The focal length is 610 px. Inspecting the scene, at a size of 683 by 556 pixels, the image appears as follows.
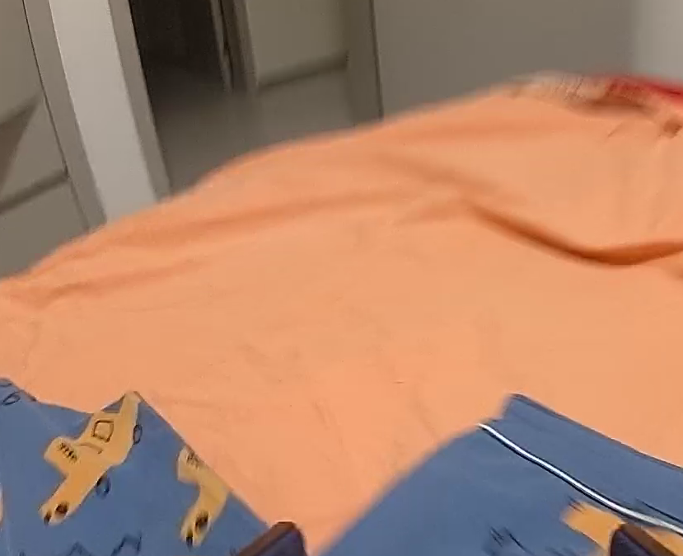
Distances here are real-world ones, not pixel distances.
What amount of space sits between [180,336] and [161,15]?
3.77 m

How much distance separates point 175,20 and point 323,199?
3.62m

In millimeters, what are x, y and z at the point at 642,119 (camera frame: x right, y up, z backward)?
(307, 180, -582)

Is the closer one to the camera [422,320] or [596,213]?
[422,320]

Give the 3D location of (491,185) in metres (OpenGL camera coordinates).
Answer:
(0.117, 0.076, -0.478)

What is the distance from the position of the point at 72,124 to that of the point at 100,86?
0.426 ft

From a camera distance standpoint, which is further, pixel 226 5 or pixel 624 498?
pixel 226 5

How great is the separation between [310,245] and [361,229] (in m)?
0.04

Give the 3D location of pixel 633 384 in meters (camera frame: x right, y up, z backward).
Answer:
(0.153, -0.054, -0.296)

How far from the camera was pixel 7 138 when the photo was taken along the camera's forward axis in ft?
4.84

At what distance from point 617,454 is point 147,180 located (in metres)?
1.73

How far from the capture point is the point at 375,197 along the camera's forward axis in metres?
0.50

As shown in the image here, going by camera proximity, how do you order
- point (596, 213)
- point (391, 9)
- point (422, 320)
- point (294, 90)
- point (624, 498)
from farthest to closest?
1. point (294, 90)
2. point (391, 9)
3. point (596, 213)
4. point (422, 320)
5. point (624, 498)

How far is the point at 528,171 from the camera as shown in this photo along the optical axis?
500mm

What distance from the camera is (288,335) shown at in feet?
1.24

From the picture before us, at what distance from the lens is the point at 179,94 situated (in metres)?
3.40

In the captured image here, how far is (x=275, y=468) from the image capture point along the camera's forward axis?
0.29 m

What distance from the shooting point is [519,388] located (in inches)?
12.11

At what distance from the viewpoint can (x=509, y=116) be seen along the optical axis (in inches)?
24.12

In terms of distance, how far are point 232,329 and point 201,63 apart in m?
3.54

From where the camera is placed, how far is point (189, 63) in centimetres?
366.2

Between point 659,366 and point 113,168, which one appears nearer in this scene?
point 659,366

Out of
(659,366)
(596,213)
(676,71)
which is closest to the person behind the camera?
(659,366)
